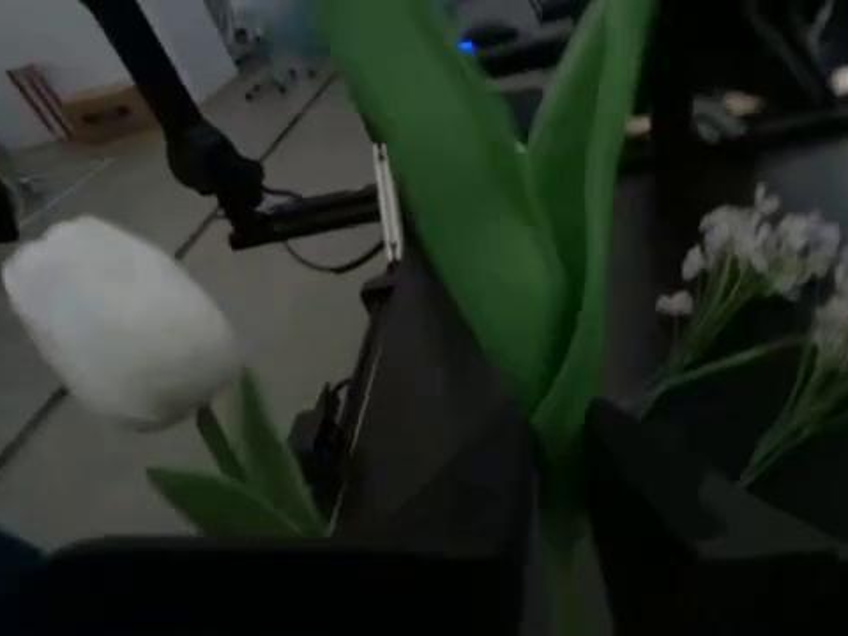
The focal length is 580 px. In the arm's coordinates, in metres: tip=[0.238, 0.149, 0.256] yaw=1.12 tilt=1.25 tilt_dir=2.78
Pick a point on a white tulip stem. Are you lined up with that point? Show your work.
White tulip stem: pixel (543, 265)
Spot straight below the gripper: (560, 417)
Offset right in the picture ≈ 0.002 m
Offset up in the picture ≈ 0.016 m
Picture right, in the arm's axes = (cos(yaw), sin(yaw)) = (cos(1.12), sin(1.12)) = (0.436, 0.900)
Picture up, in the arm's axes = (-sin(yaw), cos(yaw)) = (-0.900, 0.436)
Move = offset right × picture right + offset up × picture up = 0.002 × (0.436, 0.900) + 0.016 × (-0.900, 0.436) = (-0.014, 0.009) m
Target = tip + move = (0.238, 0.149) + (-0.014, 0.009) = (0.224, 0.158) m
Distance to move = √((-0.014)² + 0.009²) = 0.017 m
Lined up (within 0.02 m)? 0.017 < 0.02, so yes
